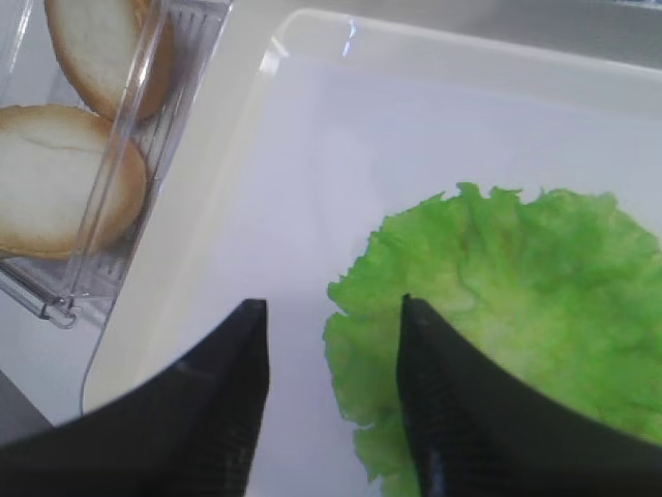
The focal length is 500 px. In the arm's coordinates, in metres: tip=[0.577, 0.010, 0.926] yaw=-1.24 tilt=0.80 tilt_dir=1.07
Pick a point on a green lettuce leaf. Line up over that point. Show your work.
Green lettuce leaf: pixel (550, 282)
Spot straight below the gripper: (462, 356)
Gap right in the picture ≈ 0.036 m
Gap up in the picture ≈ 0.026 m
Picture right, in the arm's axes = (cos(yaw), sin(yaw)) = (cos(-1.24), sin(-1.24)) = (0.325, -0.946)
Picture up, in the arm's axes = (-sin(yaw), cos(yaw)) = (0.946, 0.325)
Move = gap right × picture right + gap up × picture up = 0.036 × (0.325, -0.946) + 0.026 × (0.946, 0.325) = (0.036, -0.026) m
Goal = tip + move = (0.577, 0.010) + (0.036, -0.026) = (0.613, -0.016) m
Length of the move = √(0.036² + (-0.026)²) = 0.044 m
Lined up already (within 0.02 m)? 0.044 ≥ 0.02, so no
